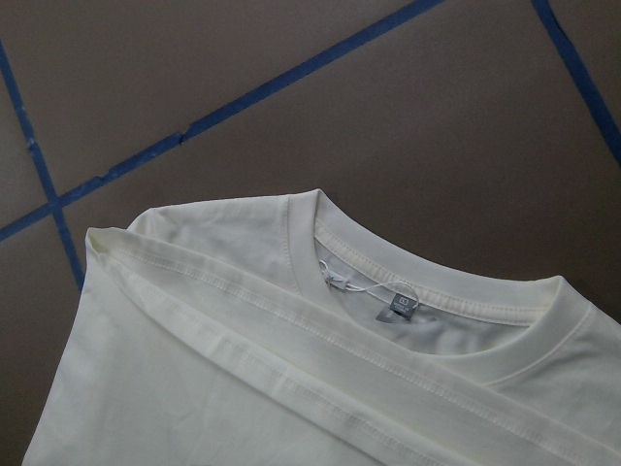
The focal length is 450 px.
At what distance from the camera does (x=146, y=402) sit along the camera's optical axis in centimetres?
34.3

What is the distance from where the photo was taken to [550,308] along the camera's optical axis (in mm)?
277

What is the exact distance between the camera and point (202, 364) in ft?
1.096

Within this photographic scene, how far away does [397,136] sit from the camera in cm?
30.8

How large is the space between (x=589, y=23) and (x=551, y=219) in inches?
5.00

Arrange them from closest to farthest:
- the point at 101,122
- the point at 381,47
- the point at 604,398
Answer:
the point at 604,398
the point at 381,47
the point at 101,122

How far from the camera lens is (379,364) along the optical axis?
302mm

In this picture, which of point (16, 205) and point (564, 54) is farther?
point (16, 205)

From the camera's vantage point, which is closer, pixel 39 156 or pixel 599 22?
pixel 599 22

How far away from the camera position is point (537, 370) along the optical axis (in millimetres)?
280

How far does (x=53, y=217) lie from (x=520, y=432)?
0.380 meters

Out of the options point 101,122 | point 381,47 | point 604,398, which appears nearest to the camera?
point 604,398

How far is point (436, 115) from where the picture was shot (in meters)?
0.303

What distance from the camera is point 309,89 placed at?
32.3cm

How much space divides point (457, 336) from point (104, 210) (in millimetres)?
282

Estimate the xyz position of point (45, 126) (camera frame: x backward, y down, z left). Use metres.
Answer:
(-0.377, -0.088, 0.224)

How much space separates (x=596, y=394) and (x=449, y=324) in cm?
9.4

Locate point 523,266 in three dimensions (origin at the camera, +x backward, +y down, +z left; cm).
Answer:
(-28.8, 2.2, -13.6)

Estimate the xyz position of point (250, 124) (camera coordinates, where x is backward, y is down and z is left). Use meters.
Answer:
(-0.332, -0.079, 0.045)

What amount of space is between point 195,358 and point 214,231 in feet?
0.316

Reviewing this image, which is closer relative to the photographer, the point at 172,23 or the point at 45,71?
the point at 172,23

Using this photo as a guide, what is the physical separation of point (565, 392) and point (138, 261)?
30.7cm

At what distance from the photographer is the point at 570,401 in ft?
0.903
